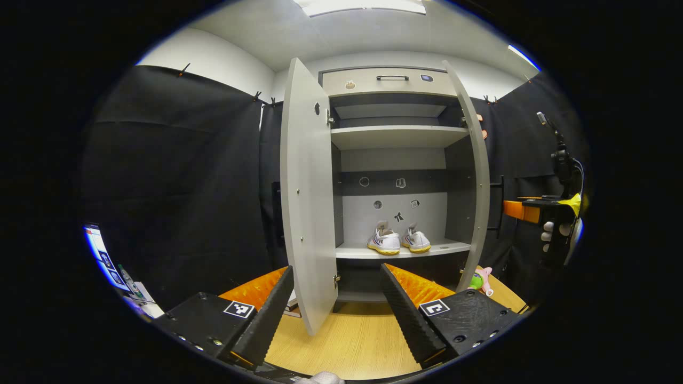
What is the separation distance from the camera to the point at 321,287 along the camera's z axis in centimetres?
35.5

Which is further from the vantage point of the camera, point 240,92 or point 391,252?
point 240,92

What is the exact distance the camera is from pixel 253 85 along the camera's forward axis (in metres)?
1.184

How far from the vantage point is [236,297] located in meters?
0.076

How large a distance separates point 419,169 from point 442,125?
26.1 centimetres

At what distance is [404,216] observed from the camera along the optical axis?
0.705 metres

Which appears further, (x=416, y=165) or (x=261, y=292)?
(x=416, y=165)

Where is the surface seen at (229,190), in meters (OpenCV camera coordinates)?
(-0.602, -0.017, 0.789)

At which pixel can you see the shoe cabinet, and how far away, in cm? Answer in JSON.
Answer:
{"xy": [395, 160], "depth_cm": 70.4}

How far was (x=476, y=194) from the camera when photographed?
390 millimetres

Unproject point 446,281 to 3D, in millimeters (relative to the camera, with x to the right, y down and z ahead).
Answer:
(400, 379, 461)

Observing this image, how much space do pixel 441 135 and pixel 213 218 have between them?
1.086 m

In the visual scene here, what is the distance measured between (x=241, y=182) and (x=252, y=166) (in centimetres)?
14.0

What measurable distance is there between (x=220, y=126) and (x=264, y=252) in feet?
2.995

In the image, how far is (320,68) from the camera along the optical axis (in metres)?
1.318

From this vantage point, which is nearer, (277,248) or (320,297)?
(320,297)

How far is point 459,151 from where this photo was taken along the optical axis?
20.01 inches

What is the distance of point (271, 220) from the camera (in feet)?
3.215
